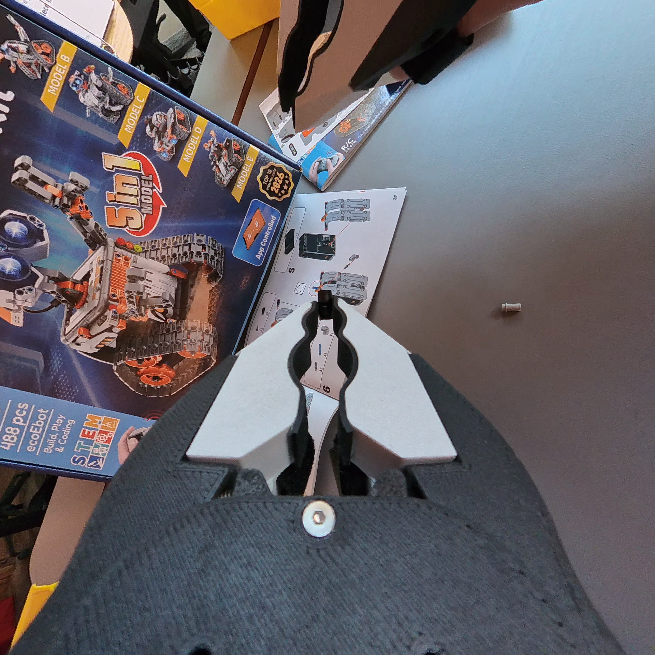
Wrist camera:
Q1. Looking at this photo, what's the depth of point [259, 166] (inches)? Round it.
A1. 9 in

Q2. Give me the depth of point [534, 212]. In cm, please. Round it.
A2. 18 cm

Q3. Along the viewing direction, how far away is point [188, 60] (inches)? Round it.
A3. 74 in

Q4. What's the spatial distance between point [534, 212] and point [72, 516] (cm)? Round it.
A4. 69 cm

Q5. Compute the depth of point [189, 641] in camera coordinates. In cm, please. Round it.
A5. 4 cm

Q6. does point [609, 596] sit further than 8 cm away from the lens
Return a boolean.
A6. True

